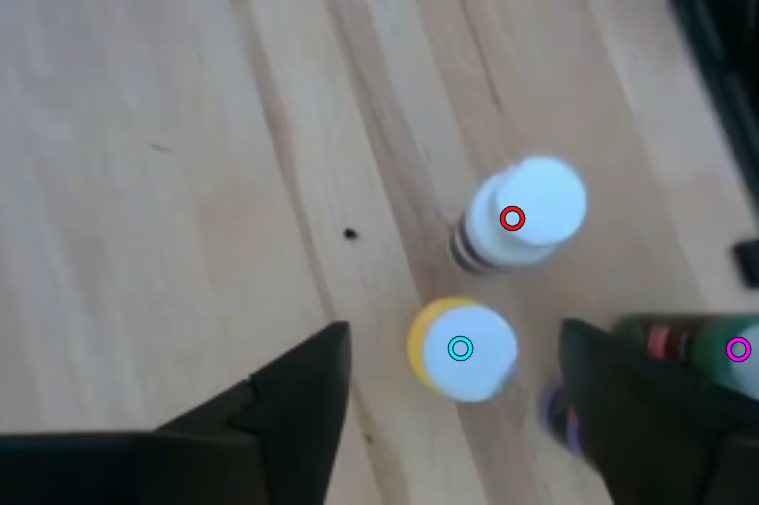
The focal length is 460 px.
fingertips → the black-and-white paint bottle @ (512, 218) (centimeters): 4.1
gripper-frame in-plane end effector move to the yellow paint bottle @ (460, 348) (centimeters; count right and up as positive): [0.3, -1.1]
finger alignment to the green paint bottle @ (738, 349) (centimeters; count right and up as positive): [9.6, -2.3]
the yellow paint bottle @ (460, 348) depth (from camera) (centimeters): 12.6
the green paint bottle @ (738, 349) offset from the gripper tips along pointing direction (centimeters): 3.1
